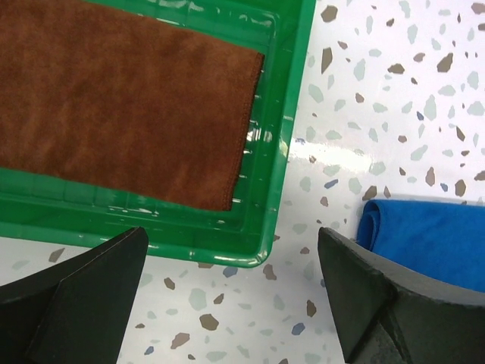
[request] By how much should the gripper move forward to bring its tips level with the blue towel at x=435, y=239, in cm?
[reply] around 8.8 centimetres
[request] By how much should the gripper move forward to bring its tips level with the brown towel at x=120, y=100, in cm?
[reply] around 14.4 centimetres
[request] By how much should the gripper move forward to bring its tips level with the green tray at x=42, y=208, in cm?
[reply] around 7.5 centimetres
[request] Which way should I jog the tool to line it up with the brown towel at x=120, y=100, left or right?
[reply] left
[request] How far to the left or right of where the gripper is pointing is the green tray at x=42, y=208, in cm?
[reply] left: 17.0 centimetres
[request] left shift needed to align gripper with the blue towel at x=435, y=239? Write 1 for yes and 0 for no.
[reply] 0
